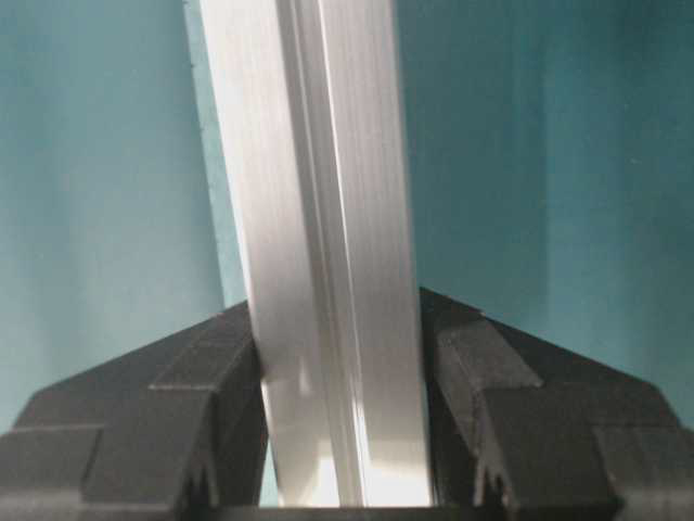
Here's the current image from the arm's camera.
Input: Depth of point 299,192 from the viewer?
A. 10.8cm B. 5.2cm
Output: A. 10.8cm
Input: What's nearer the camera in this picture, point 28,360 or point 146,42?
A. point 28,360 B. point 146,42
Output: B. point 146,42
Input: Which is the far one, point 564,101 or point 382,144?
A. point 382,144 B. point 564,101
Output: B. point 564,101
